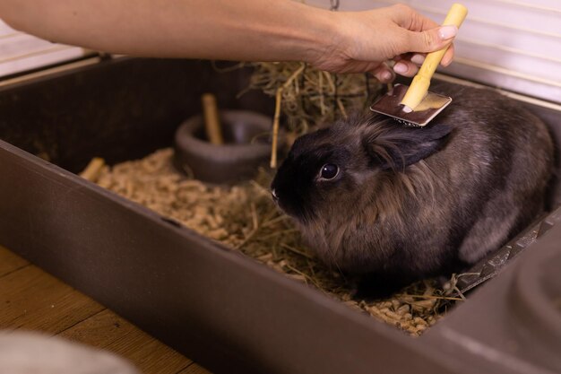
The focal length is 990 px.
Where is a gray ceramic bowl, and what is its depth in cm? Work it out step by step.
Position in the image: (227, 154)
Endpoints: (175, 157), (268, 138)
Apparent size = sqrt((268 - 175)^2 + (157 - 138)^2) = 95 px
True size ≈ 14.3 cm
Depth = focal length * true size / apparent size = 990 * 14.3 / 95 = 149.0 cm
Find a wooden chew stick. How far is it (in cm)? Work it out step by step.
Position in the image: (211, 119)
Endpoints: (206, 93), (217, 144)
Apparent size = sqrt((217 - 206)^2 + (144 - 93)^2) = 52 px
True size ≈ 8.2 cm
Depth = focal length * true size / apparent size = 990 * 8.2 / 52 = 156.1 cm
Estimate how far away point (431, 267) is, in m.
1.208
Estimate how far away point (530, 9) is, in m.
1.357
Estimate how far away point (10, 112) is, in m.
1.374
